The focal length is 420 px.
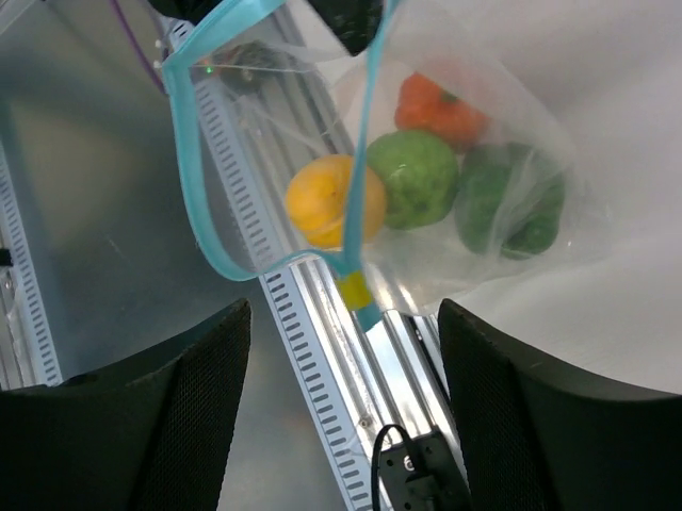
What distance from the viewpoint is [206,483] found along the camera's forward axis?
4.01 inches

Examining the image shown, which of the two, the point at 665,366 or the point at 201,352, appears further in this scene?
the point at 665,366

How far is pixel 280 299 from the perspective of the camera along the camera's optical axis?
45.1 centimetres

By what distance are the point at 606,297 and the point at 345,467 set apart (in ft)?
0.944

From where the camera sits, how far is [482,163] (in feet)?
1.199

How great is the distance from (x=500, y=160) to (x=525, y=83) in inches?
3.03

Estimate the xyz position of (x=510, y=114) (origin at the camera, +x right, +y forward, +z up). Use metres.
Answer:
(0.148, 0.370, 0.129)

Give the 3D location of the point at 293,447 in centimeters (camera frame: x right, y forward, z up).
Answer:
(-5.5, 43.4, -19.9)

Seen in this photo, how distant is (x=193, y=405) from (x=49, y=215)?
25.36 inches

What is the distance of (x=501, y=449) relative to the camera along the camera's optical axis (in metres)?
0.089

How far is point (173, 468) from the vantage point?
3.27 inches

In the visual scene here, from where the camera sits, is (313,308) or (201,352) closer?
(201,352)

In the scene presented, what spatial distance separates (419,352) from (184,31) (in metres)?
0.480

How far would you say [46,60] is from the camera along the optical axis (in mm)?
618

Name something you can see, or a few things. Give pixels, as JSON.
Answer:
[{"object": "zipper", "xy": [196, 202]}]

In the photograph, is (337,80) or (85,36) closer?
(337,80)

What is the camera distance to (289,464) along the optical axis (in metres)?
0.435

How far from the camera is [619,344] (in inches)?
13.25
